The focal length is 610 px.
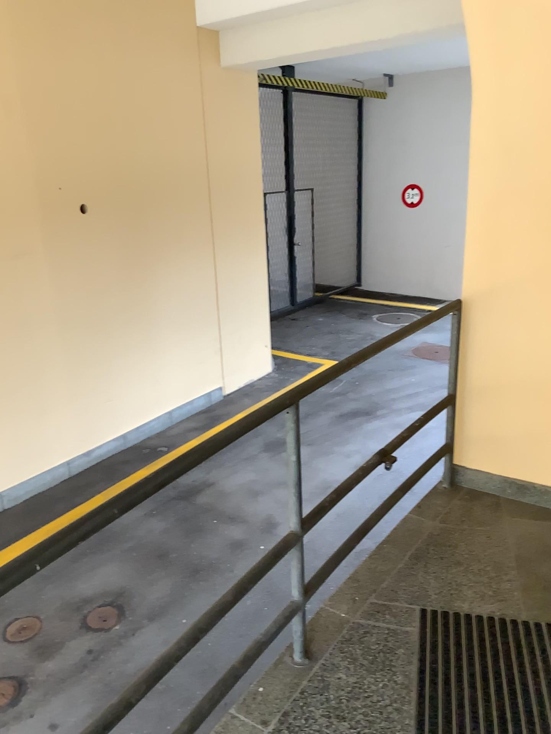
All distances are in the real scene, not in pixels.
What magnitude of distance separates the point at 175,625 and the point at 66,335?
2568 millimetres

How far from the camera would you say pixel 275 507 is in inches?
181

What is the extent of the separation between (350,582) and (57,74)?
4.18 metres

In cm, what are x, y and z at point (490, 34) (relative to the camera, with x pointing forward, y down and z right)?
(244, -130, 87)

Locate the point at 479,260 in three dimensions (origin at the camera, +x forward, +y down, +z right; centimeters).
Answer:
(269, -43, 91)

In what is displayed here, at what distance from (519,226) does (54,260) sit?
11.6ft

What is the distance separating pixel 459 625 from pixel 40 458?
12.4ft

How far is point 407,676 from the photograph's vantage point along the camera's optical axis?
6.26 feet

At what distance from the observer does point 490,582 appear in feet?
7.62

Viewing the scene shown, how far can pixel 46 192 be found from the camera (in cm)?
462

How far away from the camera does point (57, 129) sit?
462cm

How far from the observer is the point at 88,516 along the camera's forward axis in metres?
1.14

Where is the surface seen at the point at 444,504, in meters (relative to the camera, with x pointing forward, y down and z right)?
(2.90, 0.69, 0.81)

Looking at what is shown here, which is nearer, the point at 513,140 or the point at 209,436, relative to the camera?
the point at 209,436

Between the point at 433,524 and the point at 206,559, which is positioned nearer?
the point at 433,524

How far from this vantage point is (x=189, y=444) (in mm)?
1388

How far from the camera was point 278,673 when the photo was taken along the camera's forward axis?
1.93 meters

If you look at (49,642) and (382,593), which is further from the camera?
(49,642)

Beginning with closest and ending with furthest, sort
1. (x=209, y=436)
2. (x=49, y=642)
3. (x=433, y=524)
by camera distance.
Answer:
(x=209, y=436)
(x=433, y=524)
(x=49, y=642)

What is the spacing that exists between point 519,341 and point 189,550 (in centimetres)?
253

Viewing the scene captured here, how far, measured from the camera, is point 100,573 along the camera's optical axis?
3.89 m

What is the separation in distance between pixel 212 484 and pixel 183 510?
0.46 metres

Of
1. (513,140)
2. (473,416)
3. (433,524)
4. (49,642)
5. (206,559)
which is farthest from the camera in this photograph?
(206,559)
